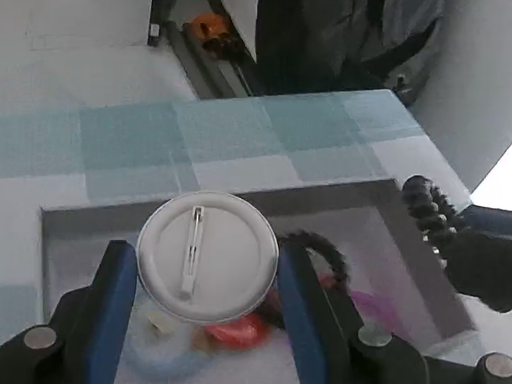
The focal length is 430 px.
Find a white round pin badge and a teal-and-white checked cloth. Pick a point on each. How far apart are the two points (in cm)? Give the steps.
White round pin badge: at (207, 256), depth ≈ 12.3 cm
Teal-and-white checked cloth: at (29, 163), depth ≈ 26.7 cm
Offset across the image ≈ 11.6 cm
Depth offset = 26.7 − 12.3 = 14.4 cm
Total distance = √(offset across the image² + depth offset²) = √(11.6² + 14.4²) = 18.5 cm
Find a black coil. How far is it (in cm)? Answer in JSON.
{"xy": [427, 212], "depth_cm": 12.0}
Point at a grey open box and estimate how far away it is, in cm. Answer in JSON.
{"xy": [423, 269], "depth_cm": 19.5}
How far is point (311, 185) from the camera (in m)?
0.21
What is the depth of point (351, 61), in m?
0.45
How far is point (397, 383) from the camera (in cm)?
6.2
